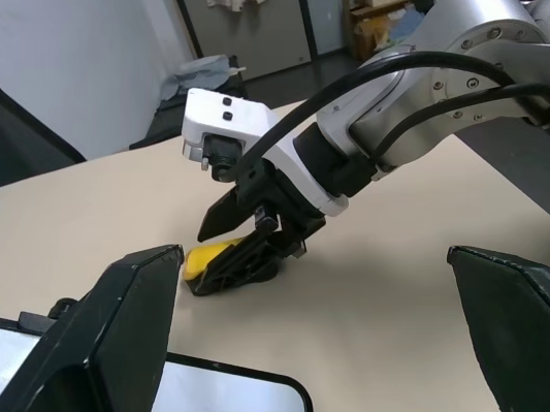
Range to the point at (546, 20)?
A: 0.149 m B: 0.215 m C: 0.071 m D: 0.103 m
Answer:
B: 0.215 m
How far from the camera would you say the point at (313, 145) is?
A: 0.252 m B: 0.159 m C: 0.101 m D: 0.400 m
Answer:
A: 0.252 m
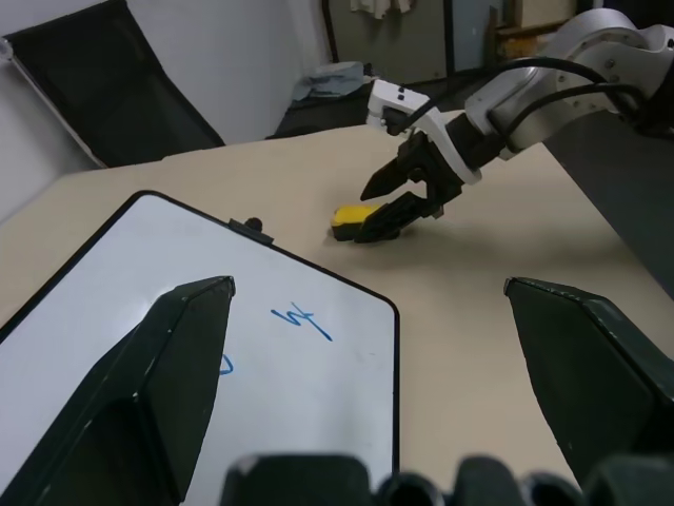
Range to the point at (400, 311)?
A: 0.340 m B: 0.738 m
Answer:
A: 0.340 m
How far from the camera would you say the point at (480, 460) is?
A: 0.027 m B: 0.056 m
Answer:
B: 0.056 m
